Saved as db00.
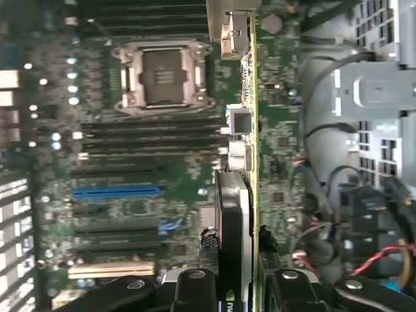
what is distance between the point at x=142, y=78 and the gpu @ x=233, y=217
Around 27.5cm
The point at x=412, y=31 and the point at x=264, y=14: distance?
Around 14.4cm
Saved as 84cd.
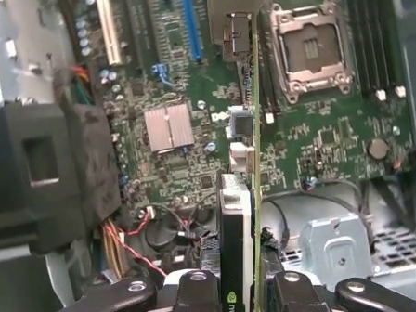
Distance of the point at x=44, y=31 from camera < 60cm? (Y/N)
Y
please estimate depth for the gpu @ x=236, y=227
Around 12.8cm
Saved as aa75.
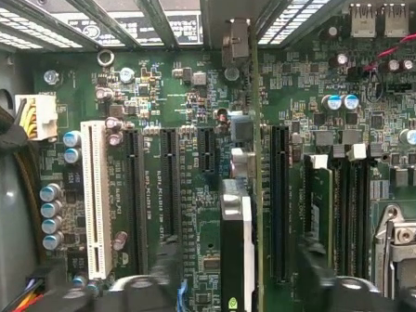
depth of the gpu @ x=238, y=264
Around 14.3cm
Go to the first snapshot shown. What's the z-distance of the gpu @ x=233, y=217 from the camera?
Around 13.2cm
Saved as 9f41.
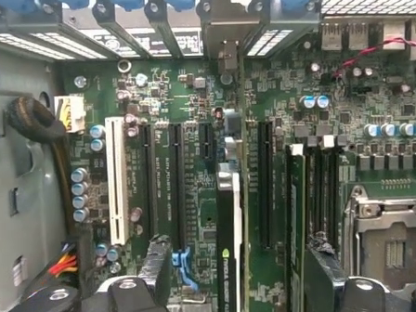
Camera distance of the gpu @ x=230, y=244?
Around 19.2cm
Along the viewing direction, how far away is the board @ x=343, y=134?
Around 25.5cm
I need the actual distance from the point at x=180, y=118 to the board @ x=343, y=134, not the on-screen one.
Around 11.5cm
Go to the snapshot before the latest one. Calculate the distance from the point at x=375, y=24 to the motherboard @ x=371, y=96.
Around 4.0cm
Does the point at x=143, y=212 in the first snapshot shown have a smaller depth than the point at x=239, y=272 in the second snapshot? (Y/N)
N
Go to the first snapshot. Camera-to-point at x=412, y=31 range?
Around 29.3cm
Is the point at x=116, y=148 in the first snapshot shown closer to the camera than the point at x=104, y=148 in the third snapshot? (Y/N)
N
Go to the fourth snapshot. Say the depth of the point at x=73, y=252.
Around 24.3cm
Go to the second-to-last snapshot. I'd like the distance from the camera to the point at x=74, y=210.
Around 21.2cm
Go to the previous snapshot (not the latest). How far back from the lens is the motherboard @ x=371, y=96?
Around 20.4cm
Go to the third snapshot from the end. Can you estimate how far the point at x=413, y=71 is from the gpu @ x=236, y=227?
Around 31.5cm
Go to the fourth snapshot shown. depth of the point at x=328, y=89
Around 25.1cm
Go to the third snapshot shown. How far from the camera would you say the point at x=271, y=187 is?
Around 21.0cm
